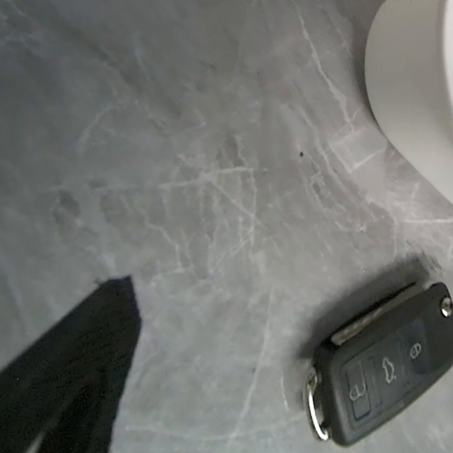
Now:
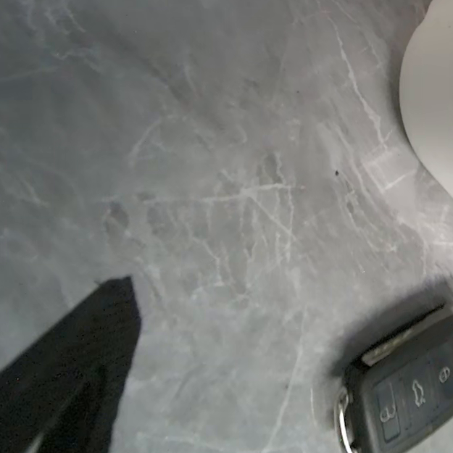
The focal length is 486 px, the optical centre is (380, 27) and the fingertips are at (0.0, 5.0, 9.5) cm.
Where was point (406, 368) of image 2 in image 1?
[376, 346]
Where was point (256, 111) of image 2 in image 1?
[214, 94]
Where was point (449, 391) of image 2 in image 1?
[420, 366]
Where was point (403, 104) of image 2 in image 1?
[369, 82]
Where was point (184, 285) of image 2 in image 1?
[142, 273]
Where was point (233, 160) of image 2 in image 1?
[191, 144]
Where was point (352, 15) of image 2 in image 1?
out of view
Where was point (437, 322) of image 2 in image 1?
[408, 299]
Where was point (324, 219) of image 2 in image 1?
[289, 201]
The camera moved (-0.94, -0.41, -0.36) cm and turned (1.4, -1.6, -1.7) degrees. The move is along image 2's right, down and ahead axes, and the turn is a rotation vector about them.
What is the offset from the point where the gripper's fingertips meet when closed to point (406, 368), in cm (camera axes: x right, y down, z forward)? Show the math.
Same point in image 1: (376, 346)
Lens distortion: small
With the camera's turn undone = (376, 346) rotated by (-1.4, 1.6, 1.7) degrees = (380, 363)
Parallax in x = 380 - 406 = -26 px
Pixels from centre = 380 - 380 = 0 px
Depth = (focal length * move right - pixels from centre * move ahead) / parallax = (486 * (-0.94) - 0 * (-0.36)) / (-26) = (-456.84 - 0) / (-26) = -456.84 / (-26) = 17.6 cm
Right of the camera ≈ 1.0 cm
Down from the camera ≈ 11.6 cm
Offset = (right, down, depth) - fingertips = (1.0, 11.6, 17.6) - (0.0, 5.0, 9.5) = (1.0, 6.6, 8.1) cm
Would the fingertips close on that exact spot? no
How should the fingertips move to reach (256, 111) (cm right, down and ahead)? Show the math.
Same point in image 1: (214, 94)
Lens distortion: small
With the camera's turn undone = (214, 94) rotated by (-1.4, 1.6, 1.7) degrees = (226, 101)
Parallax in x = 226 - 256 = -30 px
Pixels from centre = 226 - 380 = -154 px
Depth = (focal length * move right - pixels from centre * move ahead) / parallax = (486 * (-0.94) - (-154) * (-0.36)) / (-30) = (-456.84 - 55.44) / (-30) = -512.28 / (-30) = 17.1 cm
Right of the camera ≈ -4.4 cm
Down from the camera ≈ 2.7 cm
Offset = (right, down, depth) - fingertips = (-4.4, 2.7, 17.1) - (0.0, 5.0, 9.5) = (-4.4, -2.3, 7.6) cm
Would the fingertips close on that exact spot? no
